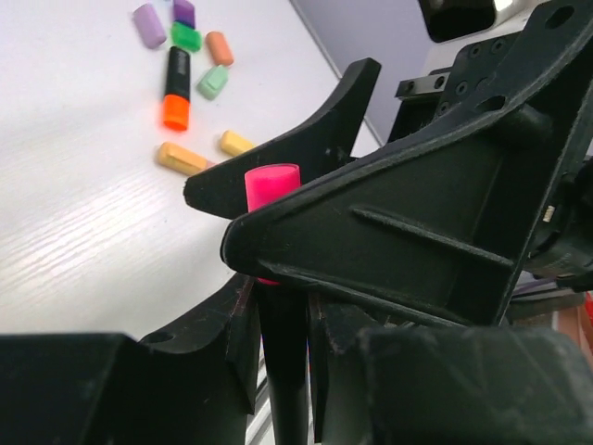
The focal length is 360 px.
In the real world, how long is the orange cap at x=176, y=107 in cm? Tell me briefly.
It measures roughly 3.6 cm.
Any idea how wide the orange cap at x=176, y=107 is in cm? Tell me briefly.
Around 2.5 cm, I'd say.
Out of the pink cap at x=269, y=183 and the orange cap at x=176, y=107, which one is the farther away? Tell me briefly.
Farther: the orange cap
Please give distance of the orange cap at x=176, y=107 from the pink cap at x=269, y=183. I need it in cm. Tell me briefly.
I get 31.4 cm.
